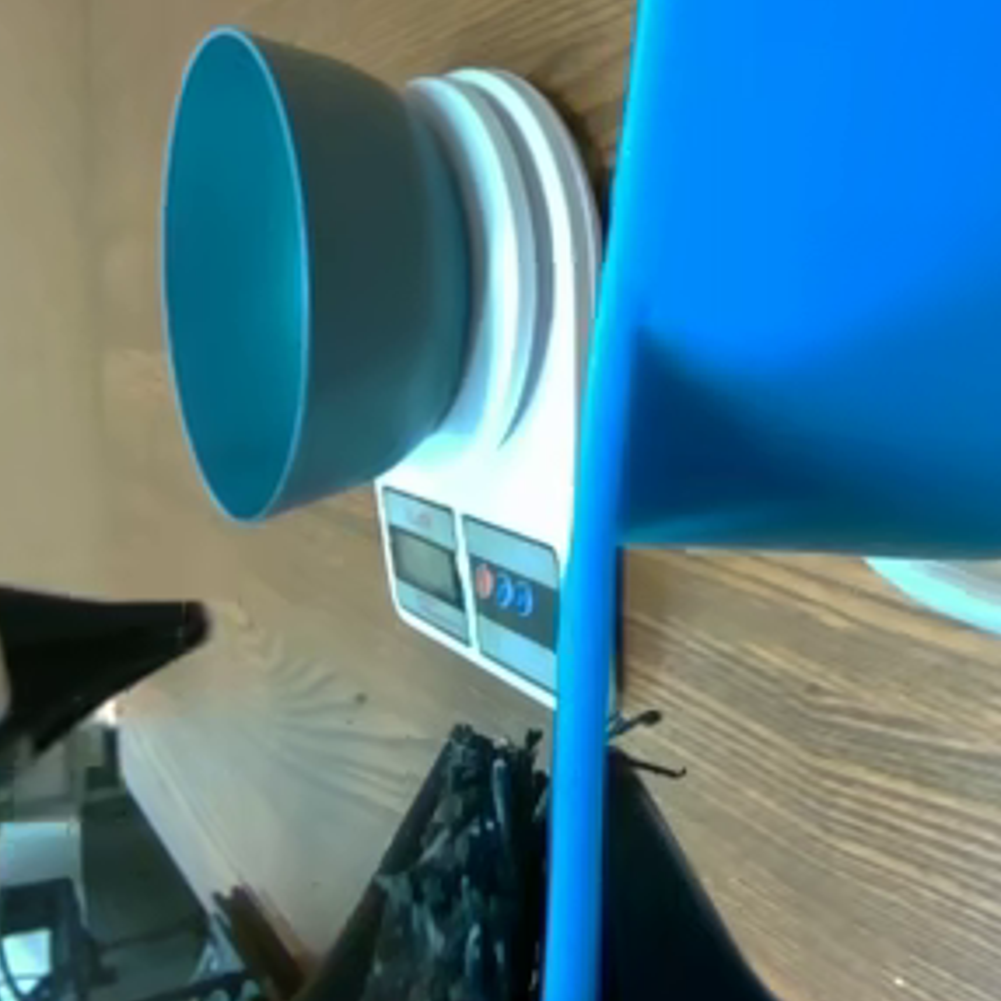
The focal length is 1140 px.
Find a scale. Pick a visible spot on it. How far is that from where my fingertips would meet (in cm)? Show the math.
Where the fingertips would meet: pixel (561, 801), depth ≈ 9.5 cm
Scale: pixel (477, 495), depth ≈ 41.4 cm
Forward = object depth − fingertip depth = 41.4 − 9.5 = 31.9 cm
Right of the fingertips ≈ -3.1 cm
Down from the fingertips ≈ 0.6 cm
Straight-line distance = √(forward² + right² + down²) = √(31.9² + (-3.1)² + 0.6²) = 32.1 cm
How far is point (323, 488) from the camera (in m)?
0.345
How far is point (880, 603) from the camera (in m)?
0.284
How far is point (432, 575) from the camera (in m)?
0.461
